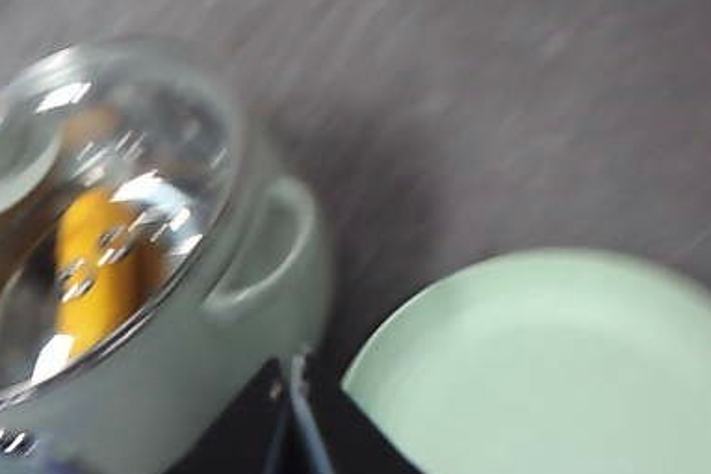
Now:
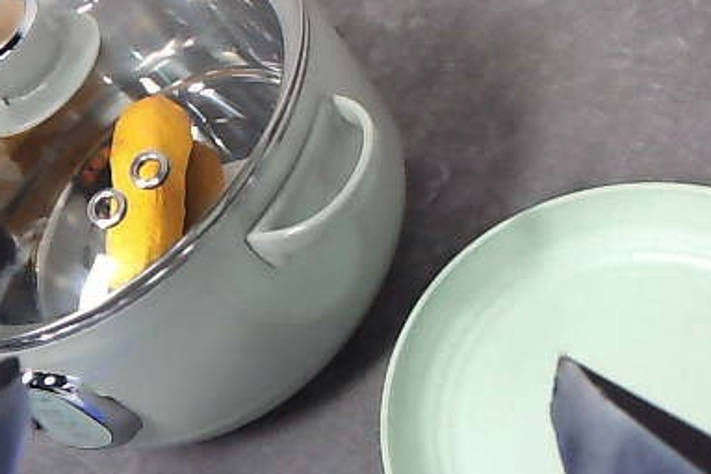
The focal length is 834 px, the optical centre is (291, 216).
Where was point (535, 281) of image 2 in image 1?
[450, 343]
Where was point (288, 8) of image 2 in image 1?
[230, 114]
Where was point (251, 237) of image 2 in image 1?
[205, 303]
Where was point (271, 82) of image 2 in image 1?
[211, 176]
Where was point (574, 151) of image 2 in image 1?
[476, 233]
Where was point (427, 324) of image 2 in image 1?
[359, 385]
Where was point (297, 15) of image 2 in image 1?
[238, 120]
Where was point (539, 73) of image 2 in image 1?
[441, 169]
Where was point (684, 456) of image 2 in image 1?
on the gripper
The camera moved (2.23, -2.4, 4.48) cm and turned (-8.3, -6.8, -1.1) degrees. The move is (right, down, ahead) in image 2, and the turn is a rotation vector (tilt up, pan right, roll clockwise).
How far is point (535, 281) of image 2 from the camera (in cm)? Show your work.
Same point in image 1: (450, 343)
Lens distortion: small
With the camera's turn undone = (450, 343) rotated by (8.3, 6.8, 1.1) degrees = (552, 227)
Shift in y = 227 - 281 = -54 px
Pixels from centre = 227 - 216 = 11 px
Depth = (focal length * move down - pixels from centre * move ahead) / shift = (834 * (-2.4) - 11 * 4.48) / (-54) = (-2001.6 - 49.28) / (-54) = -2050.88 / (-54) = 38.0 cm
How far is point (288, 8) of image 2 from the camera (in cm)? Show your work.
Same point in image 1: (230, 114)
Lens distortion: small
With the camera's turn undone = (230, 114) rotated by (8.3, 6.8, 1.1) degrees = (332, -12)
Shift in x = 332 - 288 = 44 px
Pixels from centre = 332 - 291 = 41 px
Depth = (focal length * move right - pixels from centre * move ahead) / shift = (834 * 2.23 - 41 * 4.48) / 44 = (1859.82 - 183.68) / 44 = 1676.14 / 44 = 38.1 cm
